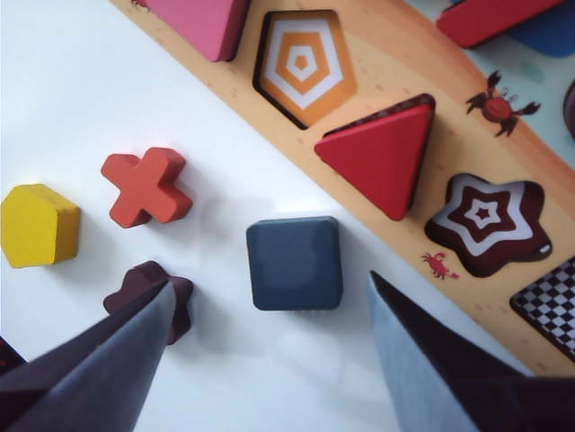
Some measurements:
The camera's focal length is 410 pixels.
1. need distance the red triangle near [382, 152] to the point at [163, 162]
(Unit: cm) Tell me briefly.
Around 8.1 cm.
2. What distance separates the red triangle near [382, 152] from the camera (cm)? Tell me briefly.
That's 12.5 cm.
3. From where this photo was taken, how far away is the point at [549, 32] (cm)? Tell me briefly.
It's roughly 10.2 cm from the lens.
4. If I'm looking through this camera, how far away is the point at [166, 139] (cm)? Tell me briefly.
It's roughly 16.1 cm from the lens.
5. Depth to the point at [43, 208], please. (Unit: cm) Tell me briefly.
Looks like 17.0 cm.
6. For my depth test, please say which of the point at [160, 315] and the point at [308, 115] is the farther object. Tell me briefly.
Farther: the point at [308, 115]
